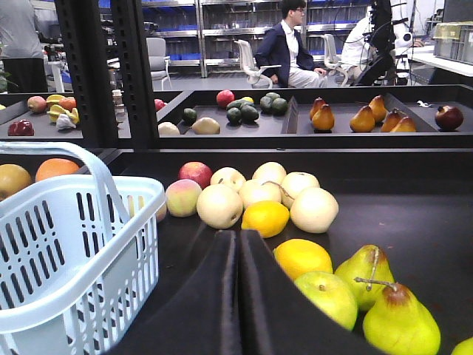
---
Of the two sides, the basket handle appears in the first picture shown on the left.
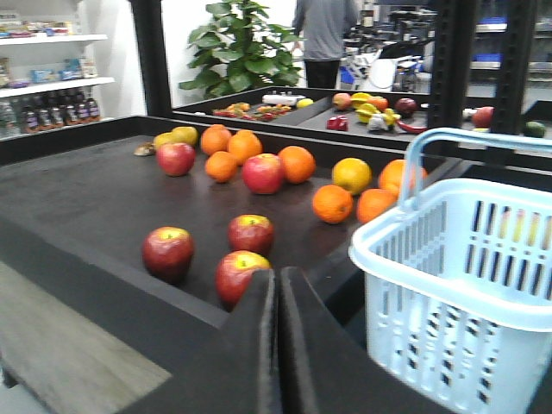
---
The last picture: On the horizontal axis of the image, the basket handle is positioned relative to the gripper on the right.
